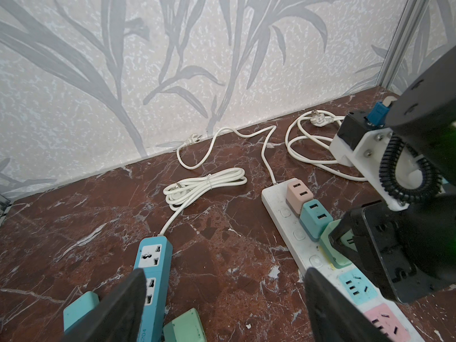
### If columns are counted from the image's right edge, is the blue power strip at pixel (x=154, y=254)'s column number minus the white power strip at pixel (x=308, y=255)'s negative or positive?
Positive.

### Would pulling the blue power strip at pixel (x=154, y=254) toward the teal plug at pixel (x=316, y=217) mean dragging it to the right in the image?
Yes.

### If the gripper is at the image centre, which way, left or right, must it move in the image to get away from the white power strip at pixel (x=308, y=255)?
Left.

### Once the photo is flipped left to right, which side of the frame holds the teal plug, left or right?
Left.

